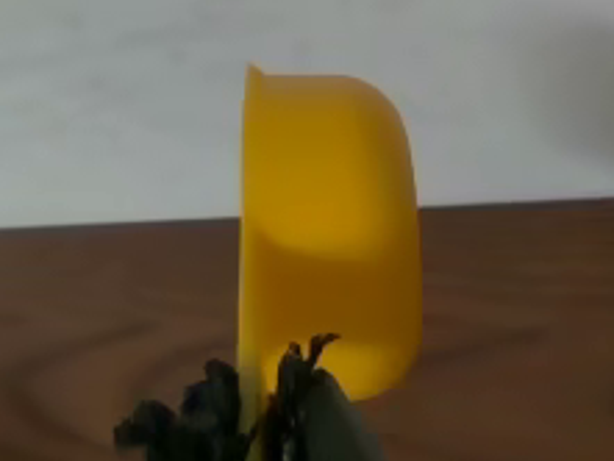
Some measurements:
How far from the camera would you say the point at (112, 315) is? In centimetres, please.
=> 51.0 cm
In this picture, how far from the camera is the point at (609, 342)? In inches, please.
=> 15.0 in
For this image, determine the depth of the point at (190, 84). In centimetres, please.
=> 41.7 cm
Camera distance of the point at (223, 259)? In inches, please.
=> 19.5 in
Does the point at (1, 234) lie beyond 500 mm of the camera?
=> yes
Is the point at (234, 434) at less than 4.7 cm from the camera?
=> no
